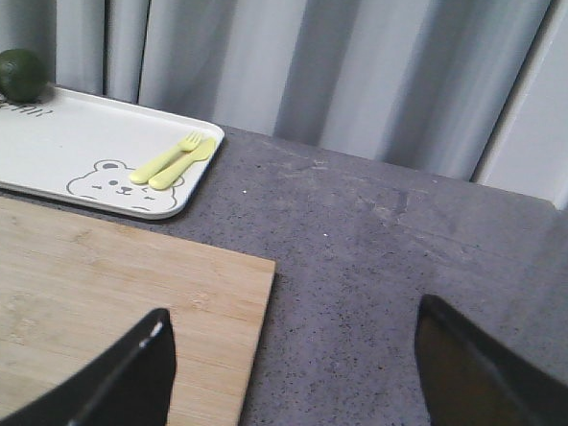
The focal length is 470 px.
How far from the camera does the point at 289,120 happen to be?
746 mm

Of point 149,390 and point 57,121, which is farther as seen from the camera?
point 57,121

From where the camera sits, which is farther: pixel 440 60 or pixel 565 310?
pixel 440 60

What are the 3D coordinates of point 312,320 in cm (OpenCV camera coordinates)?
(2.4, 9.3, 40.8)

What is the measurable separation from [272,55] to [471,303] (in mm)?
450

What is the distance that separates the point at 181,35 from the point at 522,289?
57.0 centimetres

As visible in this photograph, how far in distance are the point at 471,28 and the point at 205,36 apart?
15.05 inches

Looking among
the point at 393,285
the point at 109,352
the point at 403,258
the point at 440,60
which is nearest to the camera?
the point at 109,352

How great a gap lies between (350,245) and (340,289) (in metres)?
0.080

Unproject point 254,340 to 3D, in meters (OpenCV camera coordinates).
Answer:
(-0.022, 0.095, 0.356)

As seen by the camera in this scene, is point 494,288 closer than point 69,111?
Yes

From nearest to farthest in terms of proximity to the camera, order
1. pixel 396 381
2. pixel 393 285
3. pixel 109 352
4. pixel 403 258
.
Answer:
pixel 109 352, pixel 396 381, pixel 393 285, pixel 403 258

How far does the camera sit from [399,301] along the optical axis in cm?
45.4

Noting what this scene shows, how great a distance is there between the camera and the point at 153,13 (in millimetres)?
682

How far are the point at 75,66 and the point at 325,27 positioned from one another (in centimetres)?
38.7

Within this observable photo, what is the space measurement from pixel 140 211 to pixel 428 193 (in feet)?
1.315

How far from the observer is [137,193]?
518 millimetres

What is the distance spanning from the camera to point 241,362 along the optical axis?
33.7 cm

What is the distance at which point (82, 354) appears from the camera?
32.0 centimetres

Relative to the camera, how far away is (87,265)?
39.1 cm

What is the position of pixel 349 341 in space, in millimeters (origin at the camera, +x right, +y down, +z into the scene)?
(55, 107, 397)

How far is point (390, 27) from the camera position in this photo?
2.150 feet

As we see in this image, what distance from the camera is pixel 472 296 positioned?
48.3 cm
